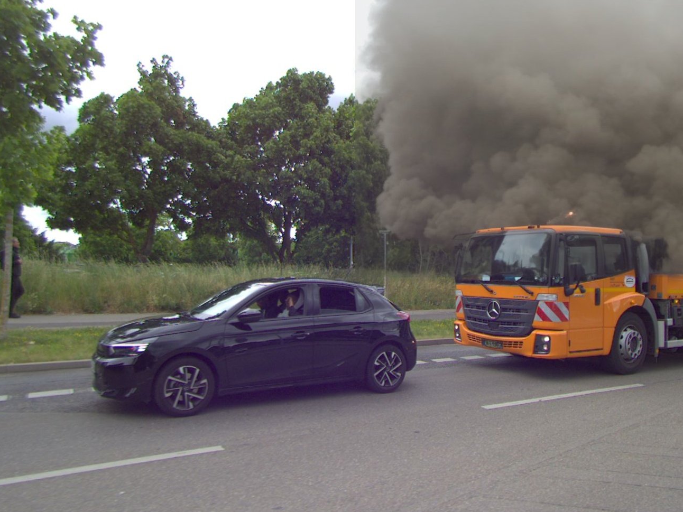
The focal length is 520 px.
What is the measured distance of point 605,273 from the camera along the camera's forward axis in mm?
8081

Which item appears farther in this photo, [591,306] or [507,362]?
[507,362]

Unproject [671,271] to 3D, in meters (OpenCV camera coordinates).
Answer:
(5.80, 0.26, 9.07)

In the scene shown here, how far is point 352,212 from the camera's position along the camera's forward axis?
26126 mm

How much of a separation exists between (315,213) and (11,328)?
1468cm

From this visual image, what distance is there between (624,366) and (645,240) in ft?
6.81

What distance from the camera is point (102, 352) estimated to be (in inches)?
335

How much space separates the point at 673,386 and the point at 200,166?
55.2 feet

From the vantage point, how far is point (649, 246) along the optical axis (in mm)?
8759

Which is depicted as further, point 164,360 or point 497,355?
point 497,355

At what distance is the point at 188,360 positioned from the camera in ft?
18.0

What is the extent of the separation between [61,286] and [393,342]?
36.5 ft

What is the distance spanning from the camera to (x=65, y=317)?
1247 centimetres

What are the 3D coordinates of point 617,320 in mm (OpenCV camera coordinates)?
(4347, 979, 8123)

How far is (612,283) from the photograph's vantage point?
8.19 meters

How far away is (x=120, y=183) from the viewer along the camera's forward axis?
18048 mm

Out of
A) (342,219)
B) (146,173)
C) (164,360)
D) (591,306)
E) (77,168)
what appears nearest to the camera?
(164,360)

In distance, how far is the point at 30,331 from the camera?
31.1 ft

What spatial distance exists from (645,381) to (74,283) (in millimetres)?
14067

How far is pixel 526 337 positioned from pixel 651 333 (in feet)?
8.35

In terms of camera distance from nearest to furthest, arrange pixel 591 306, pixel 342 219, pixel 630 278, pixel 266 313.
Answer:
pixel 266 313
pixel 591 306
pixel 630 278
pixel 342 219

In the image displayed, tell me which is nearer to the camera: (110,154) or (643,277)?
(643,277)

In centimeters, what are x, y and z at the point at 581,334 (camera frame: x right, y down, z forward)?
(360, 113, 771)
